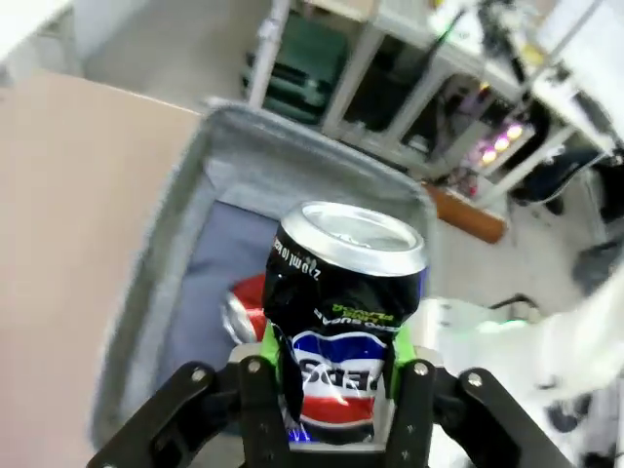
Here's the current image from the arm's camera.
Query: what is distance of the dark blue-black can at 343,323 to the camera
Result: It's about 10.8cm away.
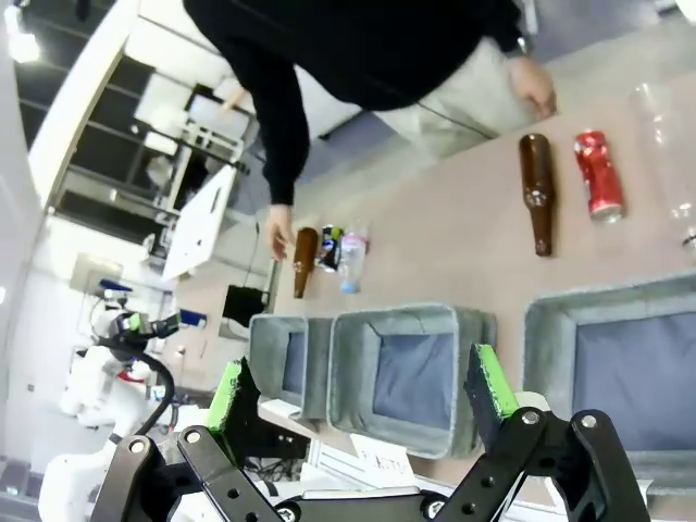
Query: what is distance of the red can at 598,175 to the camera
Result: It's about 44.4cm away.
